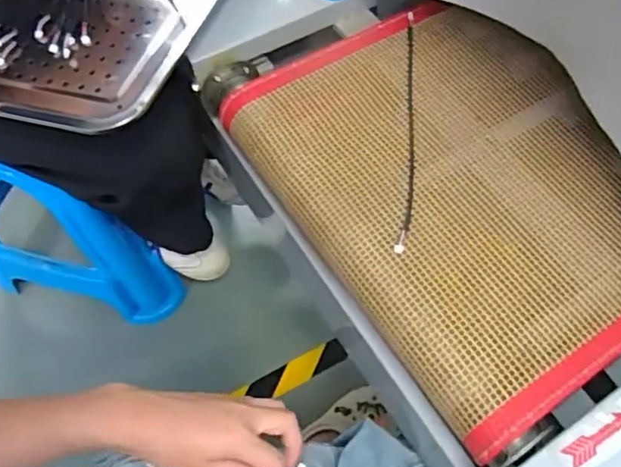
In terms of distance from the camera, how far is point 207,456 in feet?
1.40

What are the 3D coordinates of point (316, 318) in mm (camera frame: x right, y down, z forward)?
(14, 153, 1081)

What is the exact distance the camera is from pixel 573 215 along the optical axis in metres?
0.49

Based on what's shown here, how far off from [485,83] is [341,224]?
0.20 metres

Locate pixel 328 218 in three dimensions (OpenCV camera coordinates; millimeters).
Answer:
(18, -14, 543)

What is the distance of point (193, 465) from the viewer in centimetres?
43.0

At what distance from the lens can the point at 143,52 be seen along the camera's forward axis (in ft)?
1.96

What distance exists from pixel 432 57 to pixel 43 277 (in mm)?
786

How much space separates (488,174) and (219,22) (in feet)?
1.00

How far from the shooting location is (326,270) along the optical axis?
537 millimetres

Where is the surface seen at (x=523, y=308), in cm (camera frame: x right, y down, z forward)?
(16.9, 6.0, 45.2)

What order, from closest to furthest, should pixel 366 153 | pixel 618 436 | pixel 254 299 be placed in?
pixel 618 436 < pixel 366 153 < pixel 254 299

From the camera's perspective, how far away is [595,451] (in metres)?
0.37

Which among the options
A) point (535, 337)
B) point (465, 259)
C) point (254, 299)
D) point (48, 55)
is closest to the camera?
point (535, 337)

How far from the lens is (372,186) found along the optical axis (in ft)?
1.80

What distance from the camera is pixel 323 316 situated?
1.08 meters

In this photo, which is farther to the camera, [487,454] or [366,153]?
[366,153]

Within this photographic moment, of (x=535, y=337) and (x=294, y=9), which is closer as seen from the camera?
(x=535, y=337)

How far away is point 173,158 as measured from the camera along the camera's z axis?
0.64 meters

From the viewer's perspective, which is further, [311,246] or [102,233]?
[102,233]

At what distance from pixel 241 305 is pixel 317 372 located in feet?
0.69

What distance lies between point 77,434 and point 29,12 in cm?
45.4

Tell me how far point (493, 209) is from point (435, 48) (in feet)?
0.60
